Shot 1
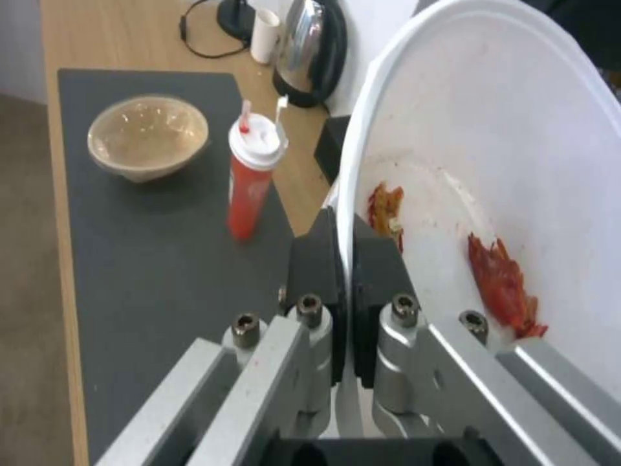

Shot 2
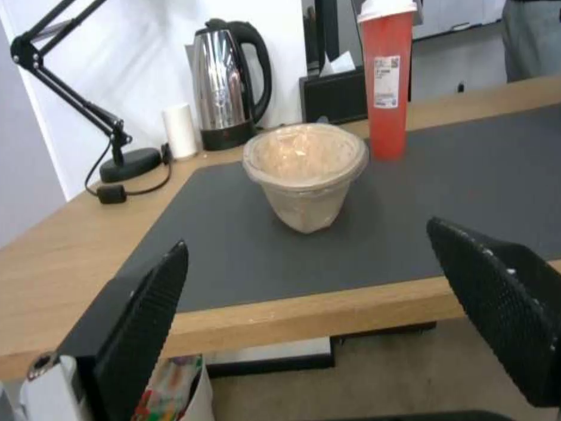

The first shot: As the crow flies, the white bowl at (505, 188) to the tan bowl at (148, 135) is 65.5 cm.
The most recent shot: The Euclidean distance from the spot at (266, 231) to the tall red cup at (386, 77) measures 26.3 cm.
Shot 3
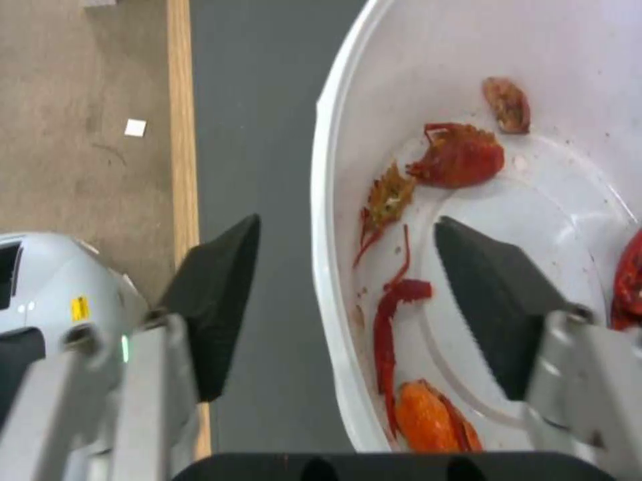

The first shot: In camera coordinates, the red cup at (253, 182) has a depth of 53.5 cm.
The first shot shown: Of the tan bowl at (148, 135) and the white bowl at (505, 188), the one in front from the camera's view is the white bowl.
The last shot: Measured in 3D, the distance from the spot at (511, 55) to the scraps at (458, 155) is 5.4 cm.
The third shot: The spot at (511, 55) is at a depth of 19.3 cm.
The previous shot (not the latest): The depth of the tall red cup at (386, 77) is 44.6 cm.
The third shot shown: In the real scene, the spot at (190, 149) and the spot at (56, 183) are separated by 113.8 cm, point to point.
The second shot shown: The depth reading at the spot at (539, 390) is 7.0 cm.
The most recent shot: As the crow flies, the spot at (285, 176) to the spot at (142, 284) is 94.4 cm.
